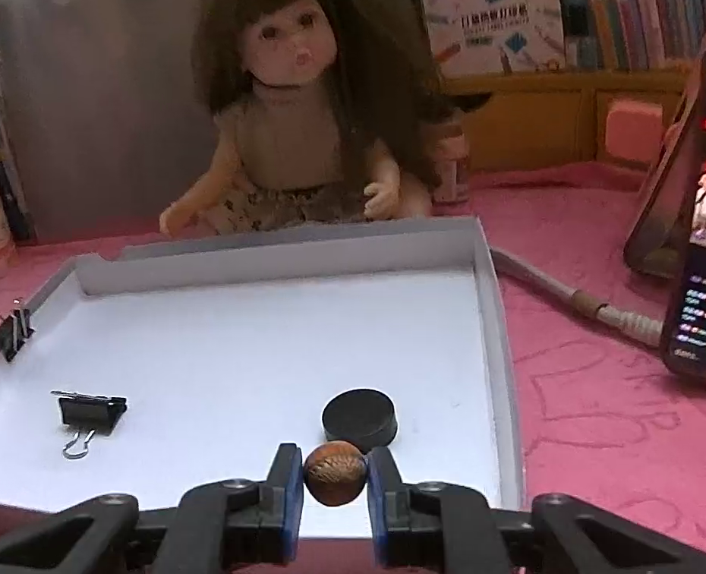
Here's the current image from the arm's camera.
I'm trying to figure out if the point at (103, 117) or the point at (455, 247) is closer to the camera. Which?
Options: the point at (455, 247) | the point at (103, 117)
the point at (455, 247)
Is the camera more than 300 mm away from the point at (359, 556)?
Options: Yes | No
No
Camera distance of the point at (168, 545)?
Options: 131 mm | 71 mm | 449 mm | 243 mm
71 mm
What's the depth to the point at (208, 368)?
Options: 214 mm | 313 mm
313 mm
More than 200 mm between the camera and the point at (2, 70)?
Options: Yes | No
Yes
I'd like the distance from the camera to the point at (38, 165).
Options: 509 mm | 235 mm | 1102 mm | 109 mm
509 mm
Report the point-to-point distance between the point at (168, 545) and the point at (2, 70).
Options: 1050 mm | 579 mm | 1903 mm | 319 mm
579 mm
